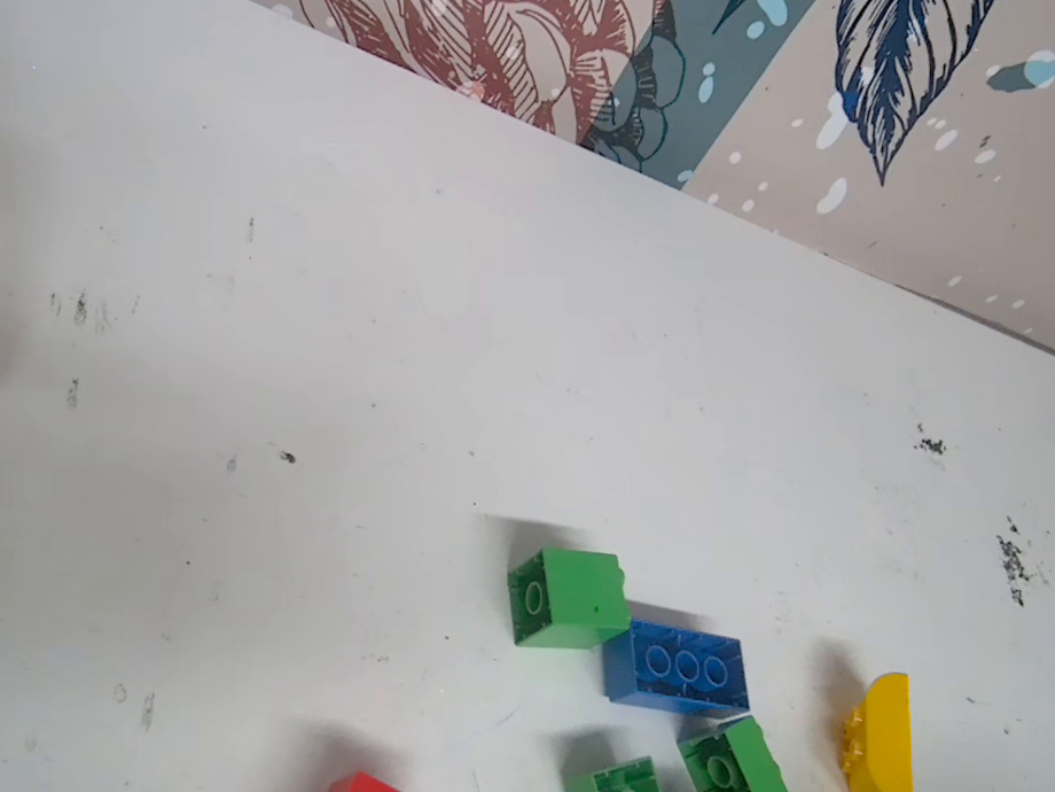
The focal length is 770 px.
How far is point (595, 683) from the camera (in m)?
0.35
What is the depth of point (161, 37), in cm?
38.4
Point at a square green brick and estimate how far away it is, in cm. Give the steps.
Pixel: (565, 585)
Opposite edges: (510, 598), (624, 598)
Size in the image = 624 − 510 = 114 px
True size ≈ 4.9 cm
Depth = focal length × true size / size in the image = 770 × 4.9 / 114 = 33.1 cm
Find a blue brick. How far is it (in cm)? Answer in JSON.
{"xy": [680, 672], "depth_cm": 35.2}
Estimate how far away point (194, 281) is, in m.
0.34
